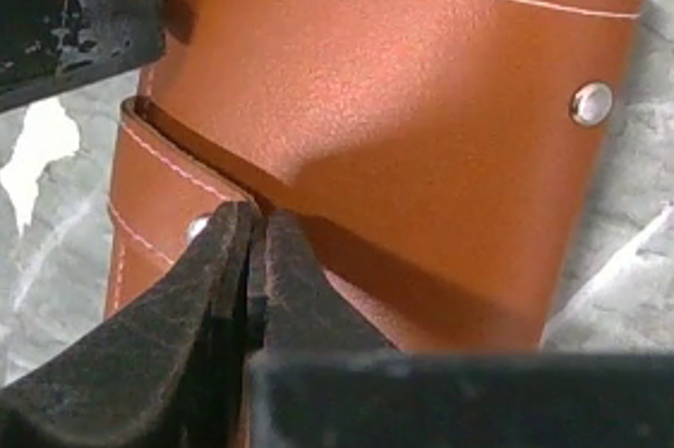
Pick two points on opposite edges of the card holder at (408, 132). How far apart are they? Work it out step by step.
Actual size ≈ 7.9 cm
Opposite edges: (137, 92), (593, 173)
Size in the image = √((593 - 137)² + (173 - 92)²) = 463 px
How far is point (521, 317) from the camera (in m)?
0.14
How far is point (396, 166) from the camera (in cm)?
14.1
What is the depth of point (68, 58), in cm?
14.8
